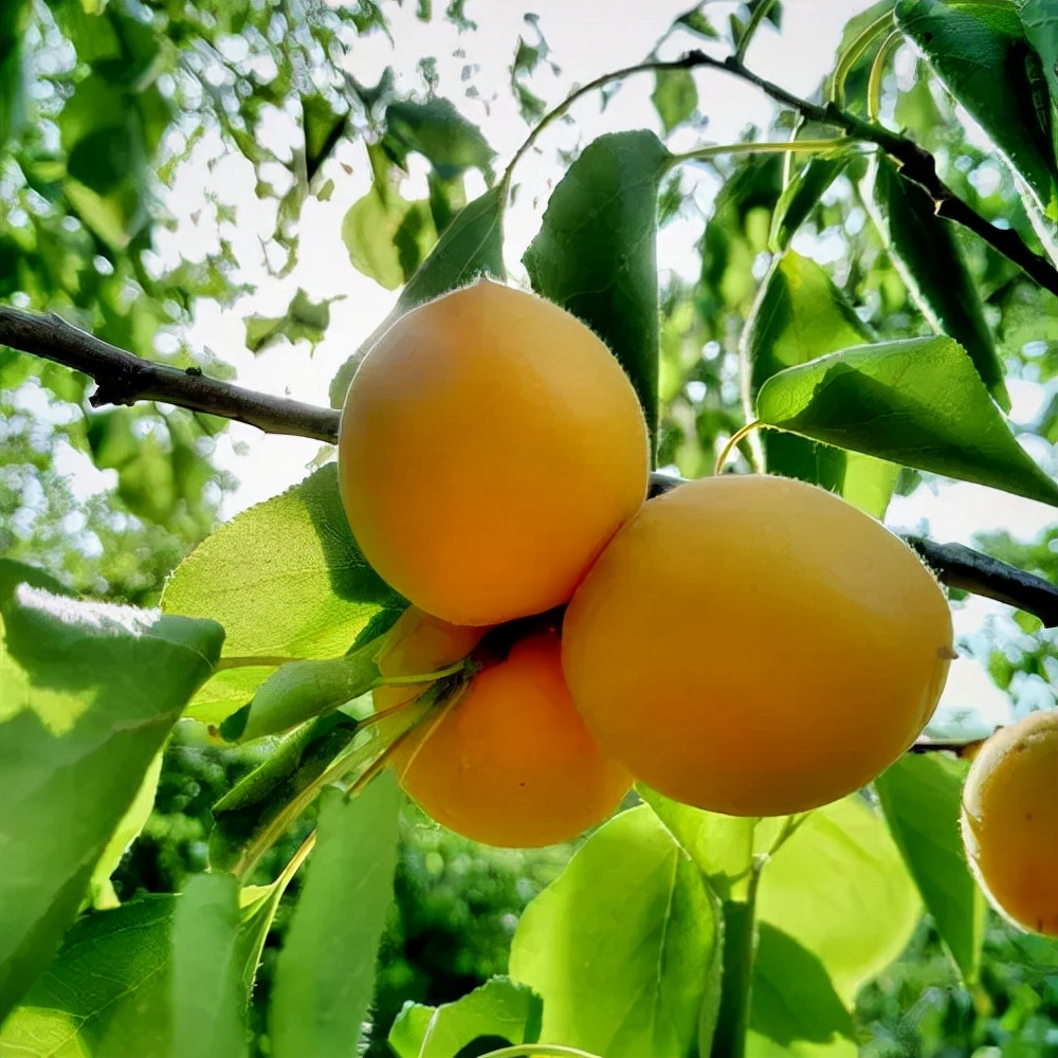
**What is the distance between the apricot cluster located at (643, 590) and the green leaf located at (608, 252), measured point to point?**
66 millimetres

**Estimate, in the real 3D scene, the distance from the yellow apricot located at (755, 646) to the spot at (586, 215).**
82 millimetres

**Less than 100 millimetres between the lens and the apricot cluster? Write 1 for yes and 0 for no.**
0

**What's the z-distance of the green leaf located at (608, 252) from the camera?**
219 millimetres

